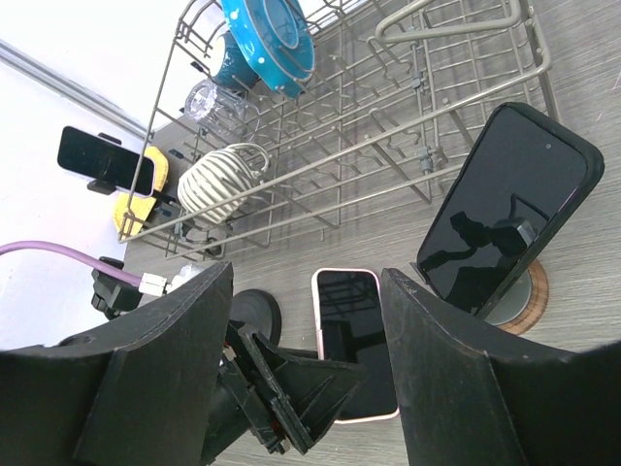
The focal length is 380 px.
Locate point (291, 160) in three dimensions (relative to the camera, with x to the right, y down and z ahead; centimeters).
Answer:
(-3.1, -11.0, 58.1)

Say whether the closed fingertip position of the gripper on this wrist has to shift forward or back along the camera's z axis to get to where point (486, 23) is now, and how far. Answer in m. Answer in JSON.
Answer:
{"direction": "forward", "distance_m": 0.044}

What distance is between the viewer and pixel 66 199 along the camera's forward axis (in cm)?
81.1

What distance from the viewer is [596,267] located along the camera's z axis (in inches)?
12.07

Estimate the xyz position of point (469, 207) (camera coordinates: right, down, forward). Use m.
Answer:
(0.110, -0.018, 0.265)

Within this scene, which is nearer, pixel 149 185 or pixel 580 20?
pixel 580 20

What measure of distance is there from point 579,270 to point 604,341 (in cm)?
5.8

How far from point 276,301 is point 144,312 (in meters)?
0.415

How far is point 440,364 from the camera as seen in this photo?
0.267 feet

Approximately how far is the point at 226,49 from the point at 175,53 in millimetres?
260

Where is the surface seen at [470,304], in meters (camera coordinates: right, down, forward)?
(0.114, 0.052, 0.273)

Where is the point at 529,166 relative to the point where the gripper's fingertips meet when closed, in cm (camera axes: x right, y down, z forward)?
(13.1, -5.7, 7.3)

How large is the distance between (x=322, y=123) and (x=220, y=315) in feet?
1.512

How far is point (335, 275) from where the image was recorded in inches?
16.28

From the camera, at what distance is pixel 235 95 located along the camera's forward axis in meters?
0.588

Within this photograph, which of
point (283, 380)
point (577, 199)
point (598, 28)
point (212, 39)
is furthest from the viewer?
point (212, 39)

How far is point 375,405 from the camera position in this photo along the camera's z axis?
0.365m

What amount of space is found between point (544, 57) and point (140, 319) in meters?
0.250

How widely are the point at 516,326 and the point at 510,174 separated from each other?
153mm

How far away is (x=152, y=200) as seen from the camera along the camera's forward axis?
762 mm

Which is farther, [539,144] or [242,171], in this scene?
[242,171]

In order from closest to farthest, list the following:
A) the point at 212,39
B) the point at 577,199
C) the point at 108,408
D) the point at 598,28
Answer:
the point at 108,408
the point at 577,199
the point at 598,28
the point at 212,39

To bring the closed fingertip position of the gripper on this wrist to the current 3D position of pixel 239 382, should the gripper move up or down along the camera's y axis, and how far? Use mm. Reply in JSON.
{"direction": "down", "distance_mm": 88}

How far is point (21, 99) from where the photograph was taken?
78.1 cm

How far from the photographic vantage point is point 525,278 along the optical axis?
0.325 metres

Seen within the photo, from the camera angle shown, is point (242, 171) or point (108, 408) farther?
point (242, 171)

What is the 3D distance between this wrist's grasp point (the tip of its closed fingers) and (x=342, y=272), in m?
0.270
